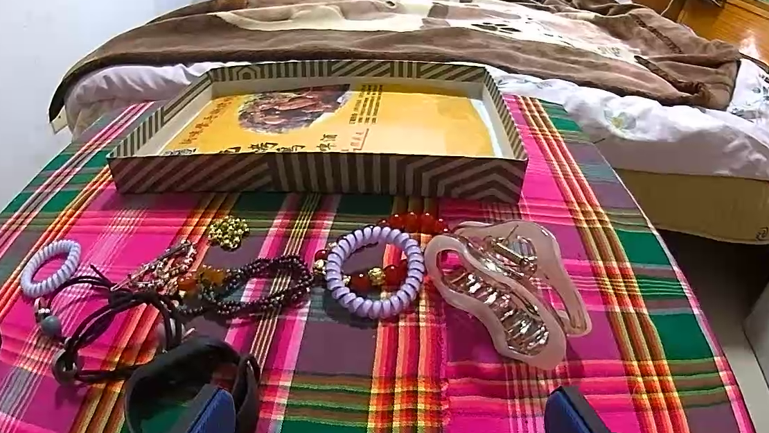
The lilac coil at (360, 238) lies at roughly 231mm from the camera.
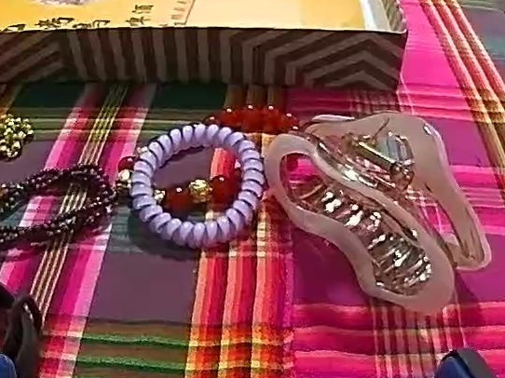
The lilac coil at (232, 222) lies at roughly 214mm from the camera.
